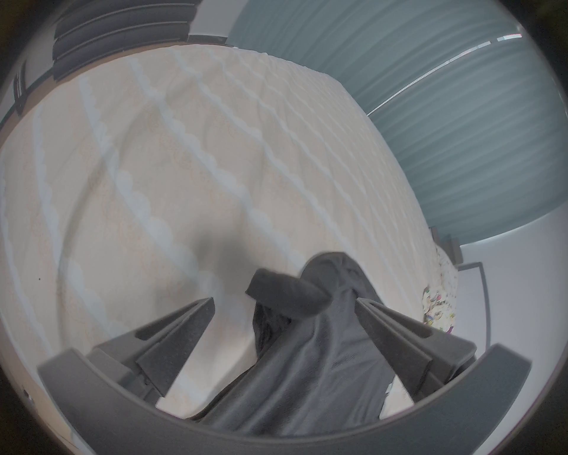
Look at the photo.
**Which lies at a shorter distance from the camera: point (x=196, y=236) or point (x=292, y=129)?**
point (x=196, y=236)

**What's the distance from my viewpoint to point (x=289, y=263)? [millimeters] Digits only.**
154

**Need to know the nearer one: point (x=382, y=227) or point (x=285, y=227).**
point (x=285, y=227)

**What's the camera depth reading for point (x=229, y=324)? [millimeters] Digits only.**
106

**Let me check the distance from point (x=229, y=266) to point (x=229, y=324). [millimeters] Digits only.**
47

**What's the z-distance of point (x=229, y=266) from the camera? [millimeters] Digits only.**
120

